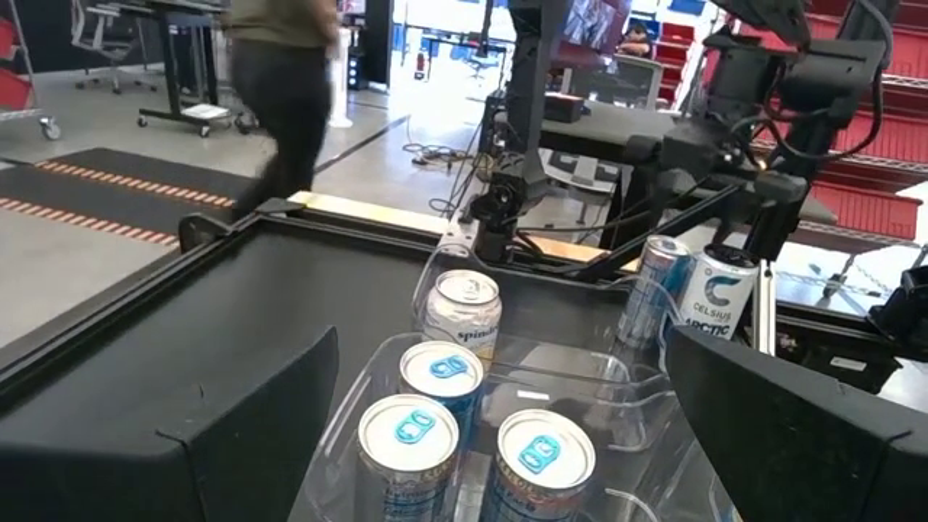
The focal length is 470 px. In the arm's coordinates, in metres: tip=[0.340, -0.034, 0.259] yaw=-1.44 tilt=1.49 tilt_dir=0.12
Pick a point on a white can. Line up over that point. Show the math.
White can: at (719, 284)
Spot straight below the gripper: below the picture
Offset right in the picture ≈ 0.257 m
Offset up in the picture ≈ 0.322 m
Picture right, in the arm's axes = (cos(yaw), sin(yaw)) = (cos(-1.44), sin(-1.44)) = (0.130, -0.991)
Picture up, in the arm's axes = (-sin(yaw), cos(yaw)) = (0.991, 0.130)
Move = offset right × picture right + offset up × picture up = 0.257 × (0.130, -0.991) + 0.322 × (0.991, 0.130) = (0.353, -0.213) m
Target = tip + move = (0.340, -0.034) + (0.353, -0.213) = (0.693, -0.247) m
Distance to move = √(0.353² + (-0.213)²) = 0.412 m
Lined up already (within 0.02 m)? 0.412 ≥ 0.02, so no
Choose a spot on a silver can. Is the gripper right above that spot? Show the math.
Silver can: at (461, 303)
Spot straight below the gripper: below the picture
Offset right in the picture ≈ 0.003 m
Offset up in the picture ≈ 0.252 m
Picture right, in the arm's axes = (cos(yaw), sin(yaw)) = (cos(-1.44), sin(-1.44)) = (0.130, -0.991)
Picture up, in the arm's axes = (-sin(yaw), cos(yaw)) = (0.991, 0.130)
Move = offset right × picture right + offset up × picture up = 0.003 × (0.130, -0.991) + 0.252 × (0.991, 0.130) = (0.250, 0.030) m
Target = tip + move = (0.340, -0.034) + (0.250, 0.030) = (0.590, -0.004) m
Distance to move = √(0.250² + 0.030²) = 0.252 m
Lined up (within 0.02 m)? 0.252 ≥ 0.02, so no
